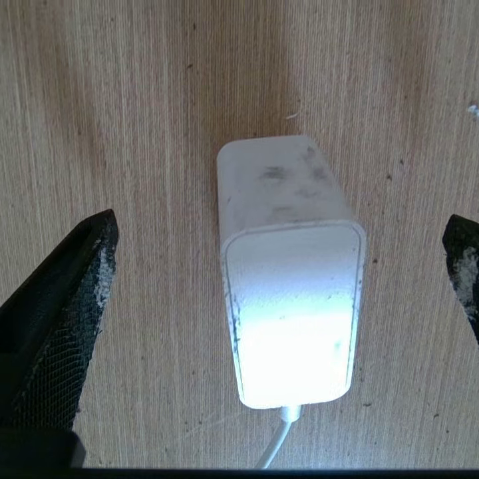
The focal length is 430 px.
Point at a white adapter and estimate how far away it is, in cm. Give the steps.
Pixel: (288, 265)
Opposite edges: (223, 284), (363, 274)
Apparent size = sqrt((363 - 223)^2 + (284 - 274)^2) = 140 px
True size ≈ 2.8 cm
Depth = focal length * true size / apparent size = 430 * 2.8 / 140 = 8.6 cm
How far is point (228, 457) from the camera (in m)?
0.166
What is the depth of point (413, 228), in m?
0.140
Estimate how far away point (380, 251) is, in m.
0.142
